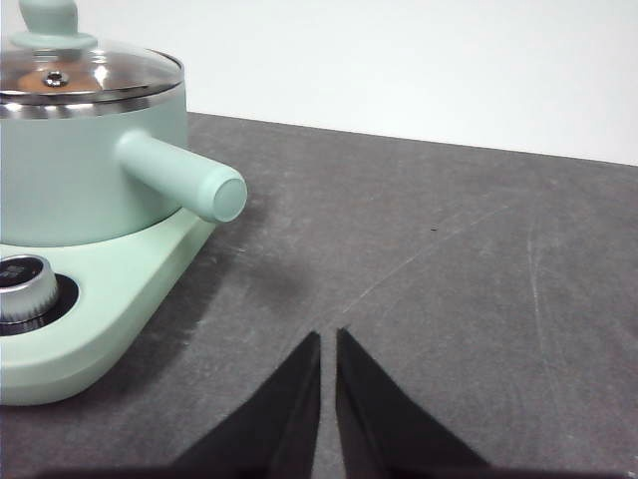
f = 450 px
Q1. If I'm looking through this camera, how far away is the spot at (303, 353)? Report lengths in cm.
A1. ~11 centimetres.

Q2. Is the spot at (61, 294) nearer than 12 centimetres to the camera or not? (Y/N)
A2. N.

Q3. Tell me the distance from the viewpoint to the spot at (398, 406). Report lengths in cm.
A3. ~8 centimetres.

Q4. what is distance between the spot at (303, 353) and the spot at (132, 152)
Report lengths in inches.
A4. ~8 inches.

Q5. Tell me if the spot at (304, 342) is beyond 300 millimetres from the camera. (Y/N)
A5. N.

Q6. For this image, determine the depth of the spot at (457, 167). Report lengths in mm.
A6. ~616 millimetres.

